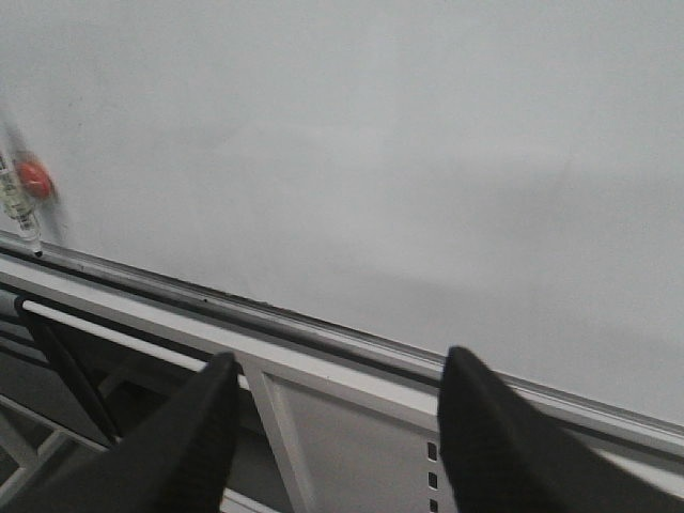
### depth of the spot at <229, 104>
25 centimeters

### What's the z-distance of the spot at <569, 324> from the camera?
24 centimeters

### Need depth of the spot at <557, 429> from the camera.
8 centimeters

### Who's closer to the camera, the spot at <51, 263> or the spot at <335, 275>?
The spot at <335, 275>

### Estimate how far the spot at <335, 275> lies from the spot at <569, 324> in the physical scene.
12 centimeters

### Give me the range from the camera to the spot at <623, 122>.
18 centimeters

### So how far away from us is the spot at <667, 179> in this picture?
18 centimeters

